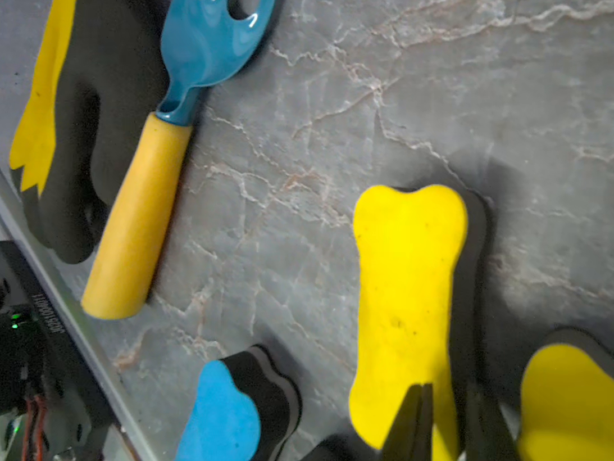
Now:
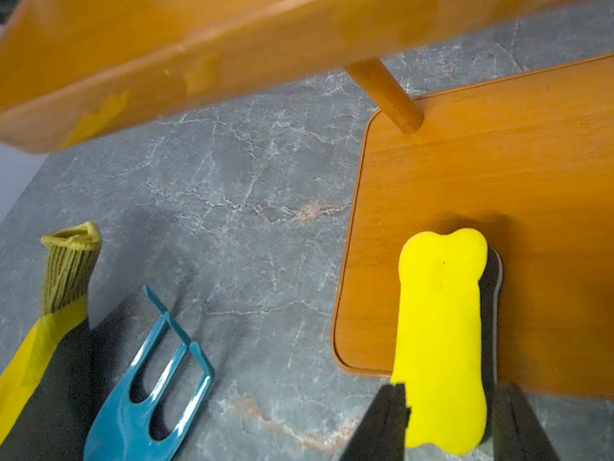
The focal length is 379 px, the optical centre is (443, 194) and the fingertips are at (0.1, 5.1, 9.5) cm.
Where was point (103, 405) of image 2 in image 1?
[168, 13]
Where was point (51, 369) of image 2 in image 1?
out of view
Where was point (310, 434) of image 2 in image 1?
out of view
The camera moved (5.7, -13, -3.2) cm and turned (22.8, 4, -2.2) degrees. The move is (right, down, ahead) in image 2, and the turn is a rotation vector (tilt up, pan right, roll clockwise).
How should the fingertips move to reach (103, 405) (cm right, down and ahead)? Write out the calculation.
Same point in image 1: (168, 13)
Lens distortion: small, but non-square pixels can throw off triangulation
Depth: about 22.6 cm
Right of the camera: about -20.4 cm
Down from the camera: about 11.8 cm
From the fingertips = (right, down, depth) - fingertips = (-20.4, 11.8, 22.6) - (0.1, 5.1, 9.5) = (-20.5, 6.7, 13.1) cm
Would closing now pinch that exact spot? no
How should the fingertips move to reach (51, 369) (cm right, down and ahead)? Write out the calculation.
Same point in image 1: out of view, so can't triangulate
Depth: about 22.2 cm
Right of the camera: about -23.1 cm
Down from the camera: about 9.6 cm
From the fingertips = (right, down, depth) - fingertips = (-23.1, 9.6, 22.2) - (0.1, 5.1, 9.5) = (-23.2, 4.5, 12.7) cm
Would closing now pinch that exact spot? no
